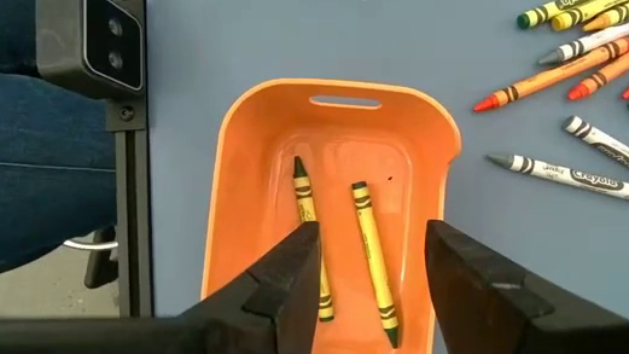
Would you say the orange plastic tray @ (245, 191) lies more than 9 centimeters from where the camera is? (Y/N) Y
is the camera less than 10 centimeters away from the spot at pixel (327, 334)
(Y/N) N
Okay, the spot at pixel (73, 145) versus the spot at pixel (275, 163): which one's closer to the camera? spot at pixel (275, 163)
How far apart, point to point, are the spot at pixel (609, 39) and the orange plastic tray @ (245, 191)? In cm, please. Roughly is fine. 21
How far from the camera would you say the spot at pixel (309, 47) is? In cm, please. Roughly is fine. 23
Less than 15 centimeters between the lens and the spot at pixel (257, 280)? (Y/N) Y
